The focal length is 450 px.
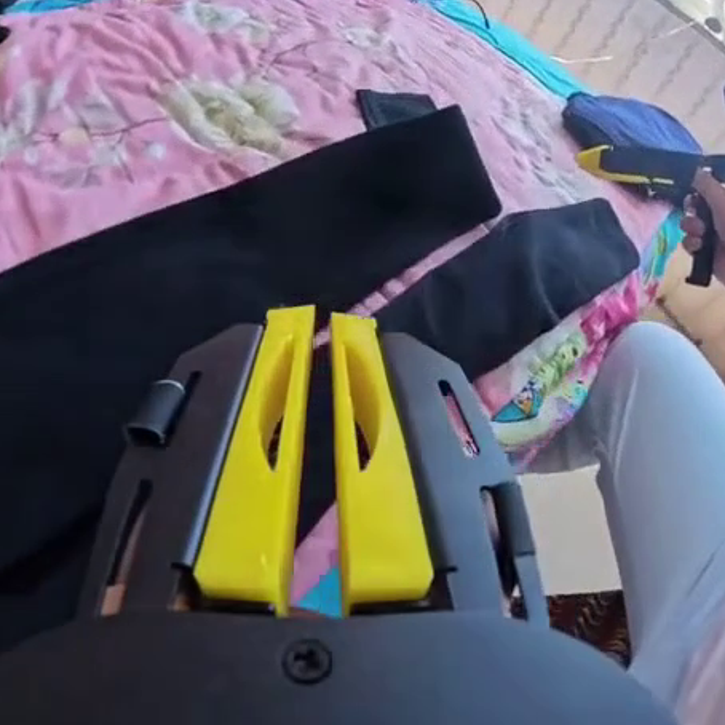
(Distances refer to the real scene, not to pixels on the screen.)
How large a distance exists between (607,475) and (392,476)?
517mm

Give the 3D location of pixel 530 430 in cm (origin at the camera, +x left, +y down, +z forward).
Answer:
(-15.7, 6.5, 40.5)

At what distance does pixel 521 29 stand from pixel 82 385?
6.186ft

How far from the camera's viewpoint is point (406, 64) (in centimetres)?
64.6

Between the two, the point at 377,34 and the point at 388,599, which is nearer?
the point at 388,599

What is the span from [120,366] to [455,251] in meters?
0.327

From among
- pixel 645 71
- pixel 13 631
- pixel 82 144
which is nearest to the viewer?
pixel 13 631

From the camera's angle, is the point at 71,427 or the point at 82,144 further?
the point at 82,144

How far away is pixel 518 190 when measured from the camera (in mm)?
540

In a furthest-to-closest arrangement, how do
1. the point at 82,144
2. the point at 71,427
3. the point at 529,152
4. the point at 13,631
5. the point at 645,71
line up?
the point at 645,71 → the point at 529,152 → the point at 82,144 → the point at 71,427 → the point at 13,631

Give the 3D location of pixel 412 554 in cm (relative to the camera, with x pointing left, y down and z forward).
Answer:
(-0.8, 3.1, 6.9)

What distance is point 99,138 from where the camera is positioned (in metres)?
0.374

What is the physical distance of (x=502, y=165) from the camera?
1.843 ft

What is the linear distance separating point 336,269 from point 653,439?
38.7cm

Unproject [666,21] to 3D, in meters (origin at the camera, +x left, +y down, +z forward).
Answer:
(-1.059, -1.083, 1.026)

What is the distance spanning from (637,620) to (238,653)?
0.455 metres

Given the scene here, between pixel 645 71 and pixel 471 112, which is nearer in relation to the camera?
pixel 471 112

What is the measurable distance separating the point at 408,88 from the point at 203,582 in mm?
712

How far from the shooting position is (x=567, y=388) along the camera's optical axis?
47.7 cm

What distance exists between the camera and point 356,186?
16.47 inches

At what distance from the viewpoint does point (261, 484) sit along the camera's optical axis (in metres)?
0.077

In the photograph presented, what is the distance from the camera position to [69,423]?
0.239m

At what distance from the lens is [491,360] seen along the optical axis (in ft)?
1.262
